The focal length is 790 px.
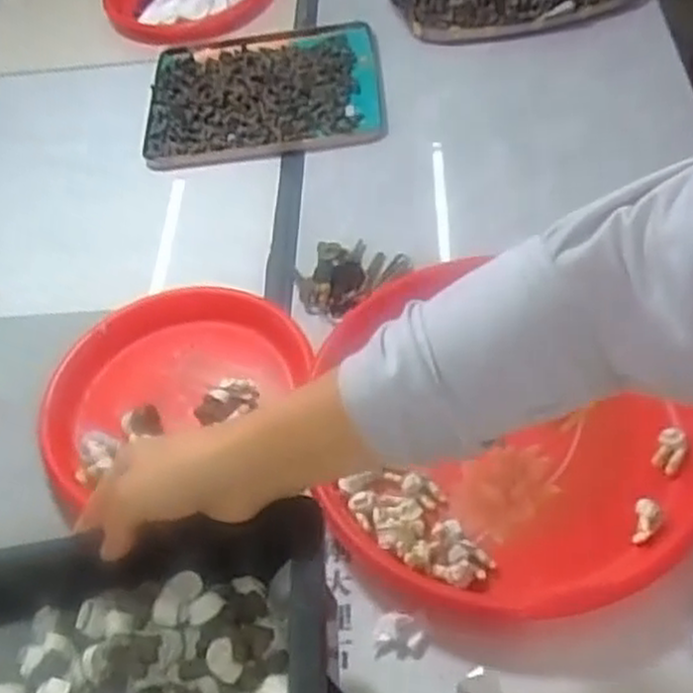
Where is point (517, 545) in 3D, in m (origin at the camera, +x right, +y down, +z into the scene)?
(0.118, 0.138, 0.550)

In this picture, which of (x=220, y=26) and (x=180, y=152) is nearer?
(x=180, y=152)

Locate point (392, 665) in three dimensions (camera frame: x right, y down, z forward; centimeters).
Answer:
(3.0, 20.5, 51.1)

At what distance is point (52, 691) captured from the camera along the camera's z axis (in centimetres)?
44.0

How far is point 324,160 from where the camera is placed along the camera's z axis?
852 millimetres

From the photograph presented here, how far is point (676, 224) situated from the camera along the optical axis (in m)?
0.316

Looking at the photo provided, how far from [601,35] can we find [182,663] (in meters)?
0.800

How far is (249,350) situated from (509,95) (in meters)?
0.428

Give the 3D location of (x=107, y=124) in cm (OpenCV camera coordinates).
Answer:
(-26.7, -24.9, 87.5)

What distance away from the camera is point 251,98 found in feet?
2.945

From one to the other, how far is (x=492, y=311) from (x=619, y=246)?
6.3 cm

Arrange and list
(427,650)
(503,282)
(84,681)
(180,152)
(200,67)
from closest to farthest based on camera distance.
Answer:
(503,282)
(84,681)
(427,650)
(180,152)
(200,67)

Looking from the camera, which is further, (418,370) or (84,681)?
(84,681)

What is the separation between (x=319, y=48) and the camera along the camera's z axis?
3.139 feet

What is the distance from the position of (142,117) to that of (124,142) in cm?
4.5

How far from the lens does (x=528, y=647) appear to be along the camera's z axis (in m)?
0.505

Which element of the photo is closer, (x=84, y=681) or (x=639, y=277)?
(x=639, y=277)

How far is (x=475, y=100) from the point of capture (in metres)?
0.874

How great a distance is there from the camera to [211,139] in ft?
2.849

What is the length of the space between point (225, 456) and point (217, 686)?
12.9cm

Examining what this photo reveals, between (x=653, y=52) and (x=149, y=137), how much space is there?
0.573 metres

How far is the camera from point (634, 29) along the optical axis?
0.901 meters

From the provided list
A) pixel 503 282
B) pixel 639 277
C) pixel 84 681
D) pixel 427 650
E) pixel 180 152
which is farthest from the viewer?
pixel 180 152
